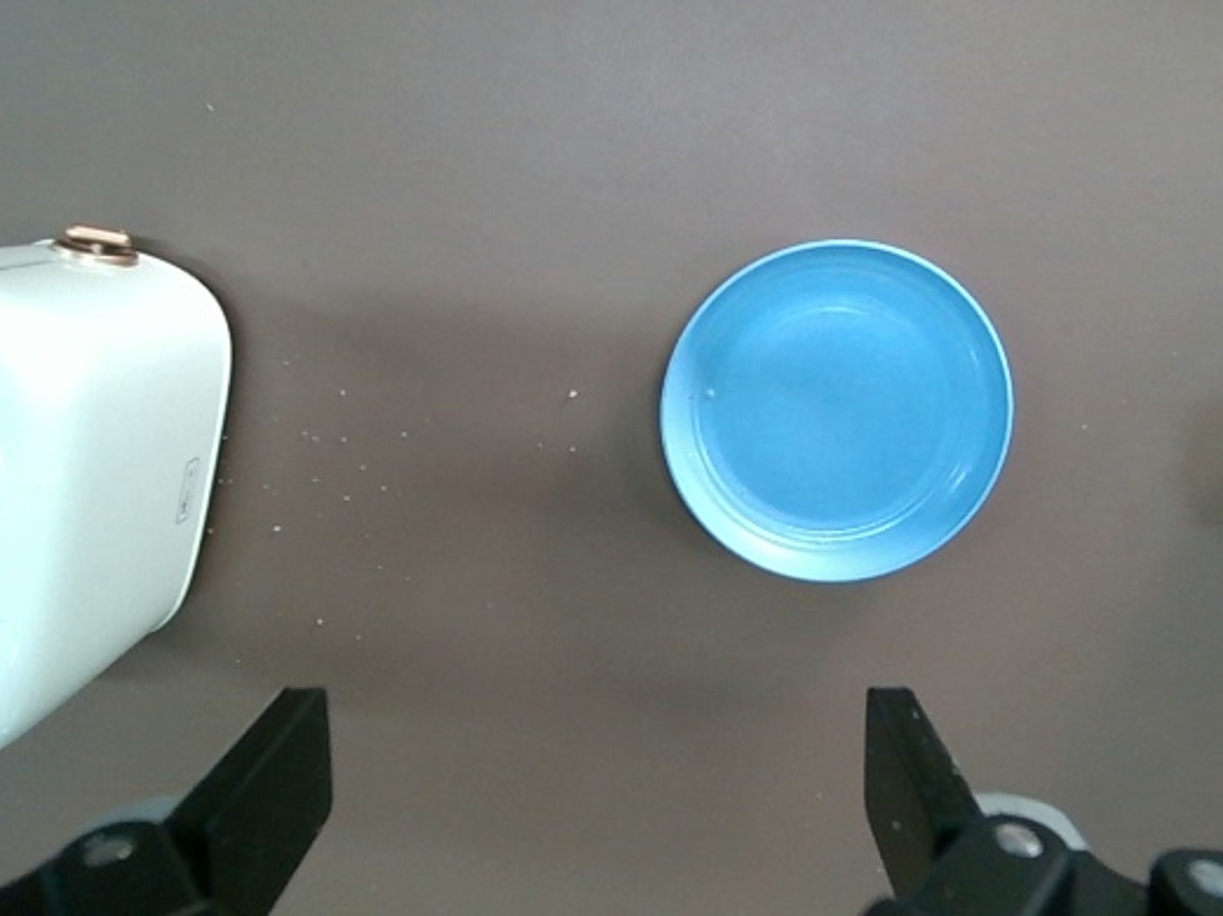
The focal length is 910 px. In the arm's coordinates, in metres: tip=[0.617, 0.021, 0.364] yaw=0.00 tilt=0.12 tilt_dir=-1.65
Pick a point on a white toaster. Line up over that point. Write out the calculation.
White toaster: pixel (64, 362)
Going straight down, the gripper lands at: (645, 336)
Offset right in the picture: about -0.243 m
Offset up in the picture: about 0.021 m (as if seen from straight overhead; perspective puts the point's pixel below the landing spot)
Picture right, in the arm's axes = (cos(yaw), sin(yaw)) = (cos(0.00), sin(0.00)) = (1.000, 0.000)
Picture up, in the arm's axes = (-sin(yaw), cos(yaw)) = (0.000, 1.000)
Move = offset right * picture right + offset up * picture up = -0.243 * (1.000, 0.000) + 0.021 * (0.000, 1.000) = (-0.243, 0.021) m
New position = tip + move = (0.617, 0.021) + (-0.243, 0.021) = (0.374, 0.042) m
Distance to move = sqrt((-0.243)^2 + 0.021^2) = 0.244 m
Lined up already (within 0.02 m)? 0.244 >= 0.02, so no
